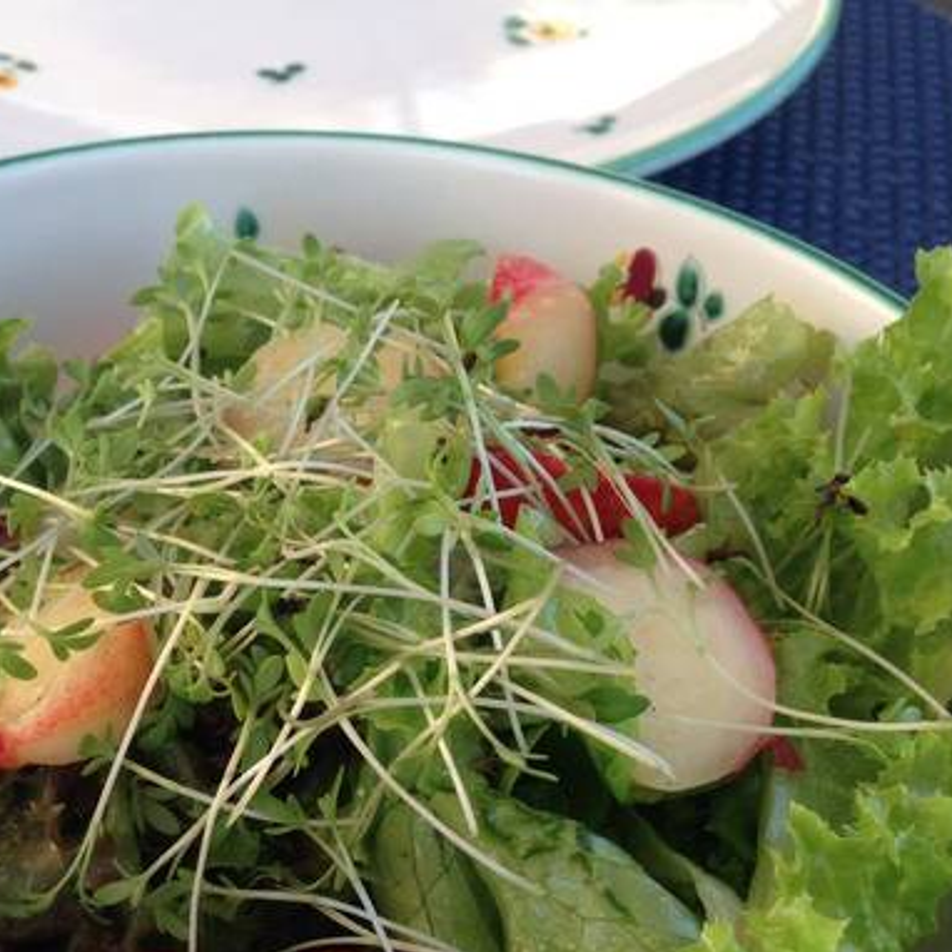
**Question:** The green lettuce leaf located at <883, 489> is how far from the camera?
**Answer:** approx. 12.5in

